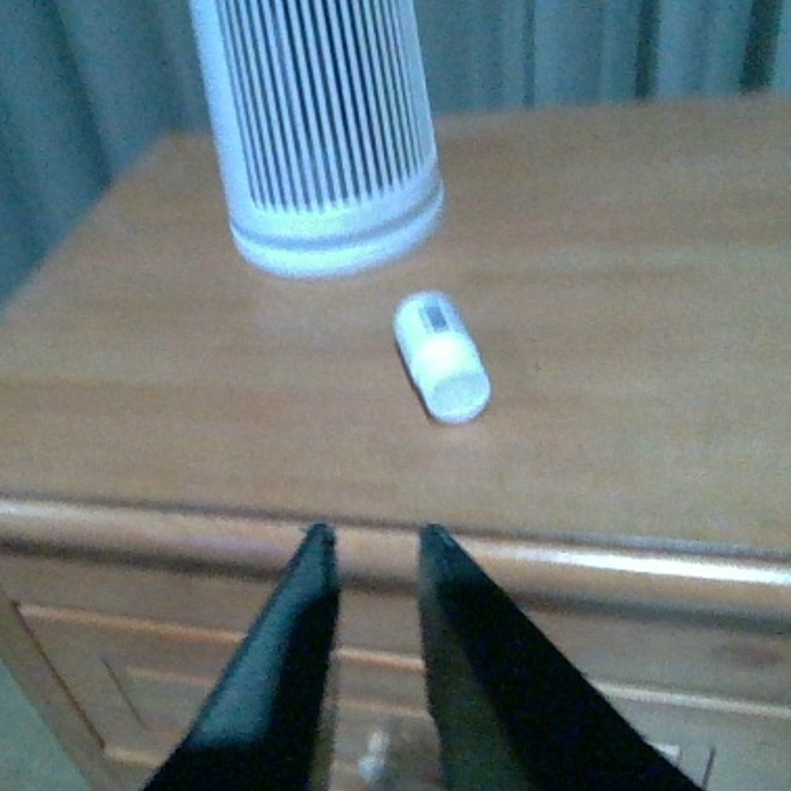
How far forward is the nightstand at (677, 339), measured from the fingertips along where the gripper points in centimeters?
27.6 centimeters
What left-right shift would put the TCP in line with the nightstand at (677, 339) in centimeters?
right by 17.1 centimeters
depth of the tall white ribbed appliance at (305, 67)
Answer in centimeters.
43.6 centimeters
How far the fingers are from the medicine bottle at (441, 357) in centimeters?
27.1 centimeters
